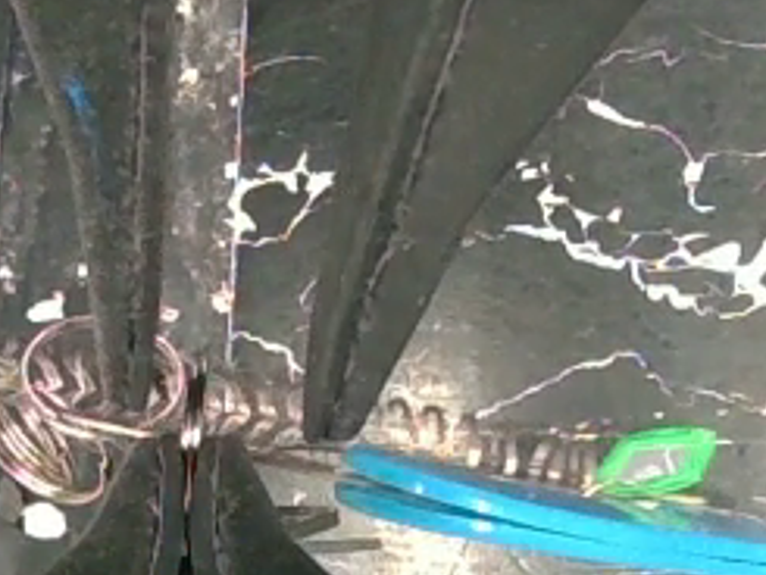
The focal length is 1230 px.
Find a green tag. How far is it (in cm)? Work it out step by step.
Position in the image: (658, 464)
Opposite edges: (603, 466), (712, 459)
Apparent size = √((712 - 603)² + (466 - 459)²) = 109 px
Physical size ≈ 3.1 cm
Depth = focal length · physical size / apparent size = 1230 · 3.1 / 109 = 35.0 cm
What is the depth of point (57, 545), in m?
0.44
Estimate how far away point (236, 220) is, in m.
0.42
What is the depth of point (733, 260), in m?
0.36
